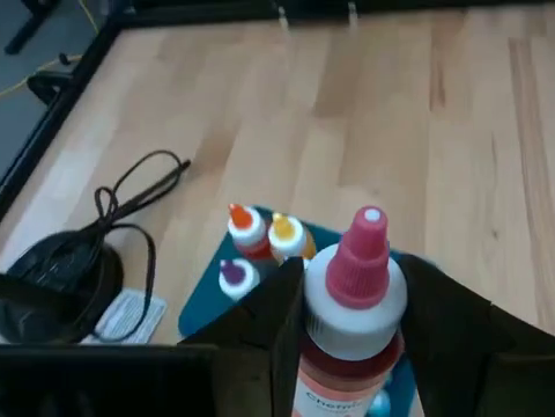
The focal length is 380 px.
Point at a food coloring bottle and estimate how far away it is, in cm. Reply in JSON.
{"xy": [355, 291], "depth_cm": 8.8}
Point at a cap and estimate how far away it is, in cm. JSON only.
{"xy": [361, 248], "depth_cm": 8.3}
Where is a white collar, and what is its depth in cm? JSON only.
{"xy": [343, 349], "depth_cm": 9.4}
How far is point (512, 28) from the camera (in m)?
0.497
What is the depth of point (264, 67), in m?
0.544
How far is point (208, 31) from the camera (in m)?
0.618
